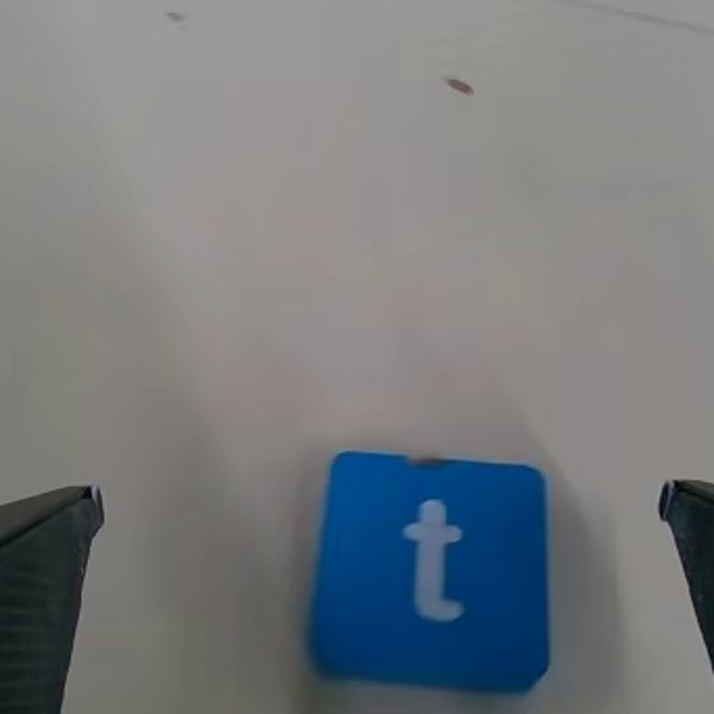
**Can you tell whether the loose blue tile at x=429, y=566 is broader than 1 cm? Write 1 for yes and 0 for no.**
1

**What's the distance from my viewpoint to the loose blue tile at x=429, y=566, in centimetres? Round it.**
11

